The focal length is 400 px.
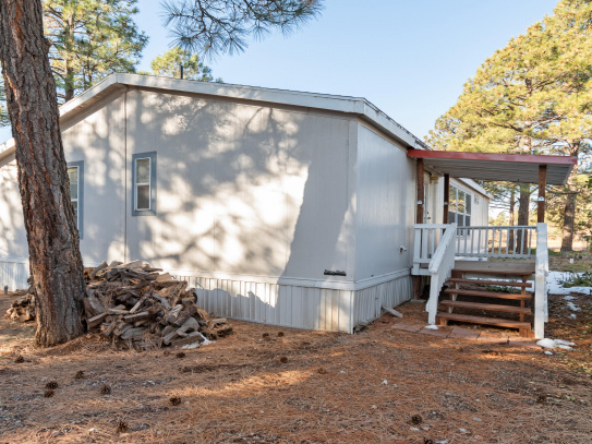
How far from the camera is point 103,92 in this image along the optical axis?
7184 mm

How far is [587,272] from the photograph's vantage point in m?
10.5

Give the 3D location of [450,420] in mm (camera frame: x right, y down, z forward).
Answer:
(1095, 1415, 2902)

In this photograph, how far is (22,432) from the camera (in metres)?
2.49

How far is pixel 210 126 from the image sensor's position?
6.34 metres

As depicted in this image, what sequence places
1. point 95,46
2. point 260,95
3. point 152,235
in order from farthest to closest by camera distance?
point 95,46
point 152,235
point 260,95

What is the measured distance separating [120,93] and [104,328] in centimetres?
440

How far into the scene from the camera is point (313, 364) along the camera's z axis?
4140 mm

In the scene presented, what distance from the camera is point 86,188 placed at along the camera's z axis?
759 cm

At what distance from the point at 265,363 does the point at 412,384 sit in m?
1.45

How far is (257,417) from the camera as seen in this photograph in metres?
2.82

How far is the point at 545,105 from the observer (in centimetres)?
1673

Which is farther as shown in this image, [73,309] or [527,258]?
[527,258]

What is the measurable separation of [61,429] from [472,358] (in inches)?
157

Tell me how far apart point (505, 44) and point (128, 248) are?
1946 centimetres

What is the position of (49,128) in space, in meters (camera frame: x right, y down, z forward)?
(-2.82, -1.07, 4.54)

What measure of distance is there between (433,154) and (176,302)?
5.04m

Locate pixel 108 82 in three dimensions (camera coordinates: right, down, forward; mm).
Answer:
(-3257, -2406, 6922)

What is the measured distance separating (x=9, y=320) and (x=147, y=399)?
4236 mm

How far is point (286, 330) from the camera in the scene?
5.69m

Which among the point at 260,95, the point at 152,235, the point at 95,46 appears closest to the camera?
the point at 260,95

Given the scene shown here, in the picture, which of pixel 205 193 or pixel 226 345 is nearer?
pixel 226 345
